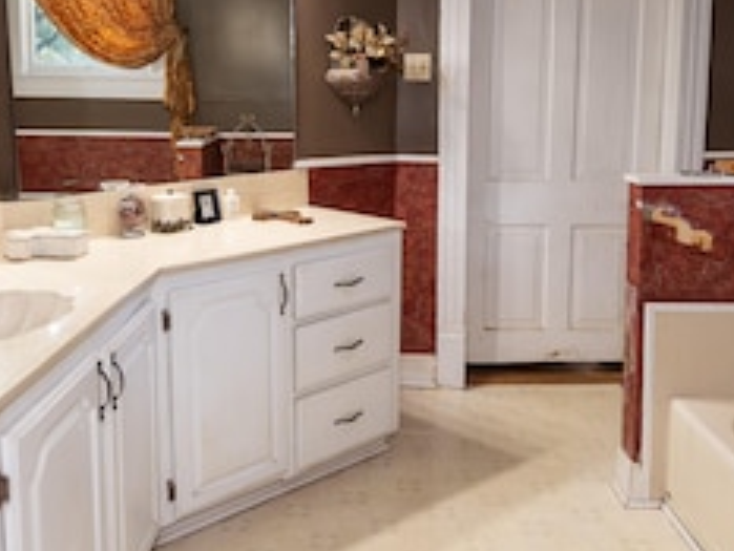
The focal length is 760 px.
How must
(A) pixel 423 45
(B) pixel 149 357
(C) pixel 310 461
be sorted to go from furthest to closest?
(A) pixel 423 45 > (C) pixel 310 461 > (B) pixel 149 357

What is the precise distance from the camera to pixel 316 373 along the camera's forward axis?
8.28ft

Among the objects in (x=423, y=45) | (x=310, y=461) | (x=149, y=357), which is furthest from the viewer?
(x=423, y=45)

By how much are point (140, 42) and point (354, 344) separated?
49.3 inches

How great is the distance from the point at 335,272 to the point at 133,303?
785 millimetres

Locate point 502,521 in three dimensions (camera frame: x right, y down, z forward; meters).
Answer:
(0.40, 0.73, 2.50)

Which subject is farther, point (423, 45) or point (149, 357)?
point (423, 45)

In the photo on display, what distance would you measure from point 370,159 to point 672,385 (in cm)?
148

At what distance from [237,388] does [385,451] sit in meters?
0.83

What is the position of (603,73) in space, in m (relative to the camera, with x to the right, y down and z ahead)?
(1.05, -0.93, 3.39)

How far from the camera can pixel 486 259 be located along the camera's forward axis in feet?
11.8

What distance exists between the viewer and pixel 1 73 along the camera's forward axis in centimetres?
214

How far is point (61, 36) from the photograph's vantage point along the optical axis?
225 centimetres

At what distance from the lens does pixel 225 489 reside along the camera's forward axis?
2.32 m

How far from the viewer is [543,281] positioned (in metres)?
3.60

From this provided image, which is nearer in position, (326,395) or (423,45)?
(326,395)

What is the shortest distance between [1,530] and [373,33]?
240cm

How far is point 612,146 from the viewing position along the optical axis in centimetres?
346

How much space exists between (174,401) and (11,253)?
63 cm

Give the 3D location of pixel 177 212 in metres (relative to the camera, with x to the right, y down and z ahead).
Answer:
(-0.64, -0.23, 2.51)

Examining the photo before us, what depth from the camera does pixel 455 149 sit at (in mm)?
3298

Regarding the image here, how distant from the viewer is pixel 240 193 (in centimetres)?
284
